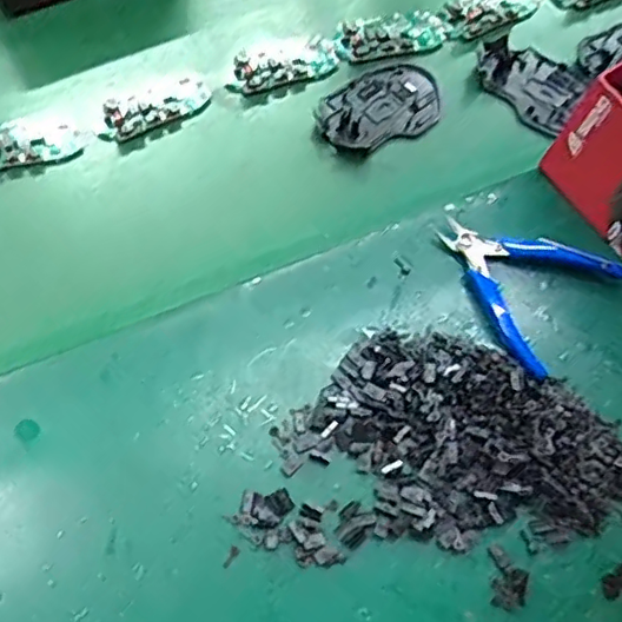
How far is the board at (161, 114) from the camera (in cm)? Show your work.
Opposite edges: (97, 133), (210, 101)
Actual span ~ 9.7 cm
Span in pixels = sqrt((210 - 97)**2 + (133 - 101)**2) = 117 px
Focal length ~ 670 px
Distance from the camera = focal length * actual span / span in pixels = 670 * 9.7 / 117 = 55.5 cm
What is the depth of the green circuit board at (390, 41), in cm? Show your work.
Opposite edges: (334, 45), (445, 28)
Actual span ~ 9.9 cm
Span in pixels = sqrt((445 - 334)**2 + (45 - 28)**2) = 112 px
Distance from the camera = focal length * actual span / span in pixels = 670 * 9.9 / 112 = 59.2 cm
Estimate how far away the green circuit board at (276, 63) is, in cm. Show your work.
Opposite edges: (225, 86), (339, 57)
Actual span ~ 10.0 cm
Span in pixels = sqrt((339 - 225)**2 + (86 - 57)**2) = 118 px
Distance from the camera = focal length * actual span / span in pixels = 670 * 10.0 / 118 = 56.8 cm
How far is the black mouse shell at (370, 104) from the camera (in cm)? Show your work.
Opposite edges: (315, 130), (438, 87)
Actual span ~ 10.7 cm
Span in pixels = sqrt((438 - 315)**2 + (130 - 87)**2) = 130 px
Distance from the camera = focal length * actual span / span in pixels = 670 * 10.7 / 130 = 55.1 cm
